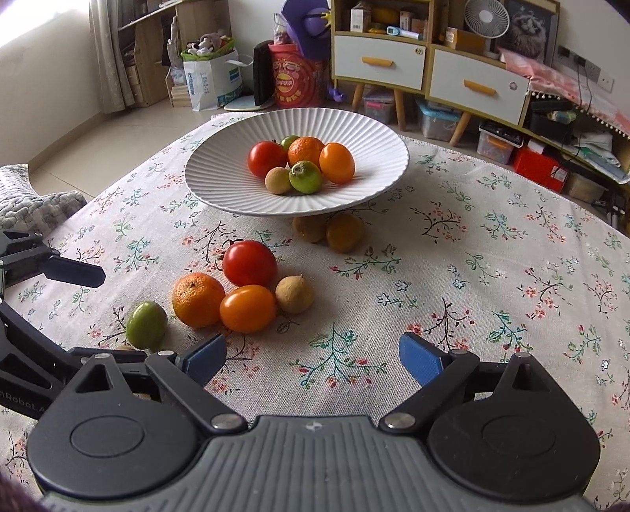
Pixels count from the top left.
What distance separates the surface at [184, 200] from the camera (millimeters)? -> 280mm
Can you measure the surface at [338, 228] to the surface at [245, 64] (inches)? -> 56.8in
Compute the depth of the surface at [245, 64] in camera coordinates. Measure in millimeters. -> 1193mm
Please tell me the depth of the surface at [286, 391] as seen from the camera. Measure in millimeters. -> 156mm
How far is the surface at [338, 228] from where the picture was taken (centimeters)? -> 21.3cm
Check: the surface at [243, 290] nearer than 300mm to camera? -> yes
